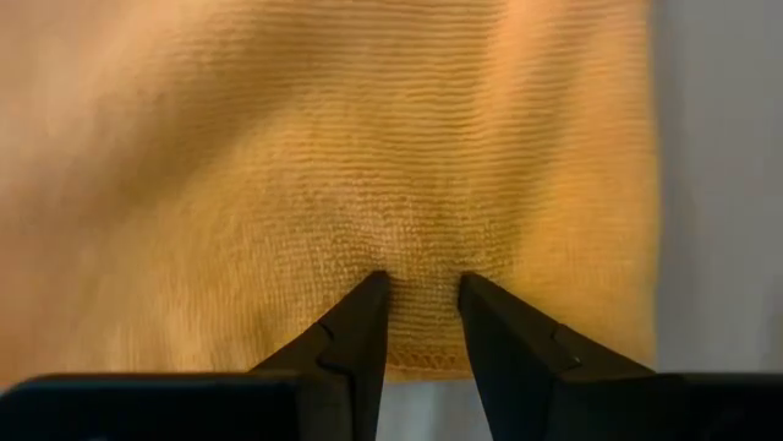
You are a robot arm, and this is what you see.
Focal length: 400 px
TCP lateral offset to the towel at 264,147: Left by 0.043 m.
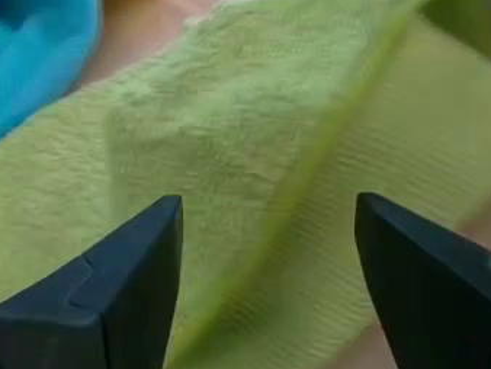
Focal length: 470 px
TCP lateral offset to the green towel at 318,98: Right by 0.012 m.
